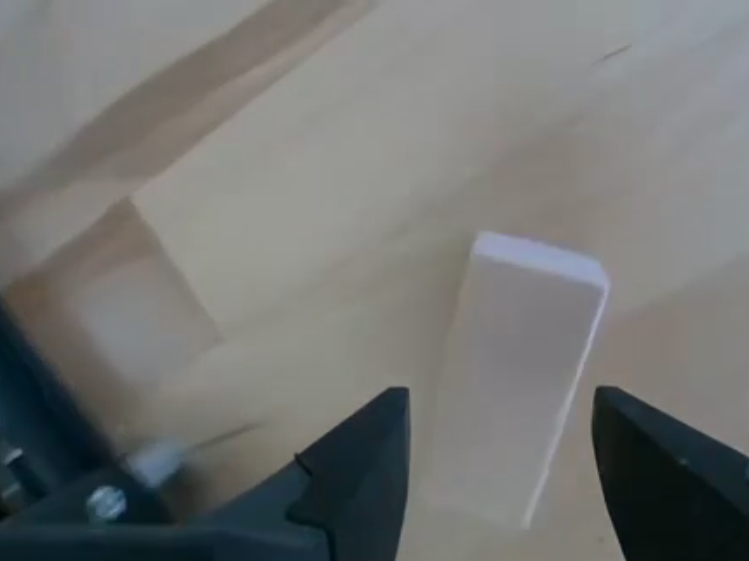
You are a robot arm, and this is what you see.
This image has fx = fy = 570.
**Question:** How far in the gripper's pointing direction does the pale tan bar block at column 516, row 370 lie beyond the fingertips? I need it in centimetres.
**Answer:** The pale tan bar block at column 516, row 370 is 3.5 cm ahead.

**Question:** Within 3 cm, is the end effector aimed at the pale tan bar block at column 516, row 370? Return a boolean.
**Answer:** true

